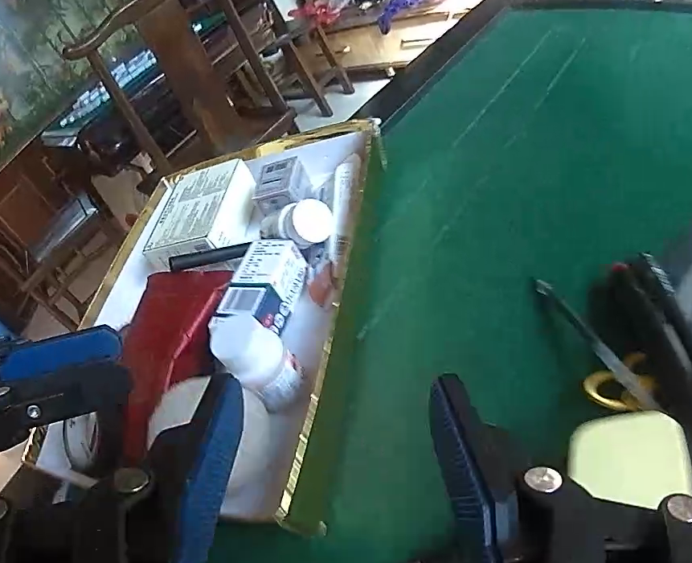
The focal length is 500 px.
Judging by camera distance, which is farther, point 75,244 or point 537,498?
point 75,244

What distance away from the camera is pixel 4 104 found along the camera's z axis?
224.7 cm

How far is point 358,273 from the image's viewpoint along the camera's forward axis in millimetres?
314

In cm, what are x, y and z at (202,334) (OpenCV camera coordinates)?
(-9.5, 3.6, 31.9)

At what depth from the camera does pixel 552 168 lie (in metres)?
0.335

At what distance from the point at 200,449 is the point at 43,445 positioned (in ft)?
1.001

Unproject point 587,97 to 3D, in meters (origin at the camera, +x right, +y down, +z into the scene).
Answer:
(0.209, -0.155, 0.370)

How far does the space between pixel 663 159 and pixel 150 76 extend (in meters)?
1.609

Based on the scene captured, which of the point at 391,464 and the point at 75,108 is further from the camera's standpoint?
the point at 75,108

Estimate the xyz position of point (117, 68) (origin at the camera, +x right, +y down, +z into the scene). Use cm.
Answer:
(-98.4, -90.9, 183.7)

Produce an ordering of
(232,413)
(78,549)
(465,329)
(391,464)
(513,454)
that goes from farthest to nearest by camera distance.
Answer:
(465,329) → (391,464) → (232,413) → (513,454) → (78,549)

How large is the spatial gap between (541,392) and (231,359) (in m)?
0.160

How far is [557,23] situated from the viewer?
48.3 centimetres

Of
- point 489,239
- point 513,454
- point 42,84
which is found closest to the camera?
point 513,454

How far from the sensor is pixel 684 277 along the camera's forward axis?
23.0 cm

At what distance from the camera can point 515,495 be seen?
77 mm

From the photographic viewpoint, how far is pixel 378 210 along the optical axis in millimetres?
369

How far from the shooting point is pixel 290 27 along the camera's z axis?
2402mm

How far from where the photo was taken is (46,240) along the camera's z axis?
5.728 ft

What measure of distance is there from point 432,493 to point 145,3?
1.108m

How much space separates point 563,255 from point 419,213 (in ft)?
0.397

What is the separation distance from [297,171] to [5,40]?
2.914 metres

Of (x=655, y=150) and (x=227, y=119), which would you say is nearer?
(x=655, y=150)
